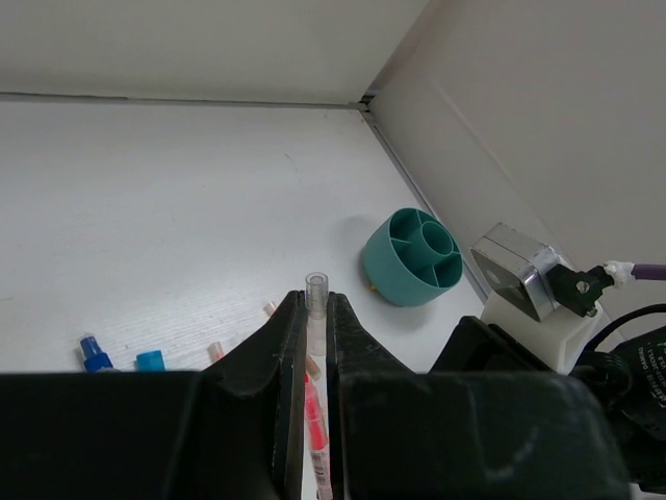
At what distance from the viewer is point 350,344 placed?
0.309 feet

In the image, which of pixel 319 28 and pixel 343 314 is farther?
pixel 319 28

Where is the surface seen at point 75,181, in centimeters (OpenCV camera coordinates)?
(-32.7, -9.3, 50.7)

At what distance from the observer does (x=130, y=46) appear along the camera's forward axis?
1.827ft

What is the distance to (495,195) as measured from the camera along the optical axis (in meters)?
0.821

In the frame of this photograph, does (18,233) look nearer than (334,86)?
Yes

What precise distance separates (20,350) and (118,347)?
0.085 metres

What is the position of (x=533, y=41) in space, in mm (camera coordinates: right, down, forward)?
(349, -379, 711)

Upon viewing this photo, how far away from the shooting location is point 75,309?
434mm

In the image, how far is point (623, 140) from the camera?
64.7 centimetres

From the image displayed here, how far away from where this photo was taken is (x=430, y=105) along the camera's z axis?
88.8 cm

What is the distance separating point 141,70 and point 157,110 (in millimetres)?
60

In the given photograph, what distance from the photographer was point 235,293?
541 millimetres

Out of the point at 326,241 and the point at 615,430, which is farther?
the point at 326,241

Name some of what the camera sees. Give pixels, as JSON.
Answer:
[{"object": "thin salmon pen", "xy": [314, 284]}]

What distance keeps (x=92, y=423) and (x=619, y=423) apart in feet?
0.967

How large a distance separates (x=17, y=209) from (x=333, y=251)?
0.417 metres

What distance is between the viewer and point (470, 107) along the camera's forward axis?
82.3 cm
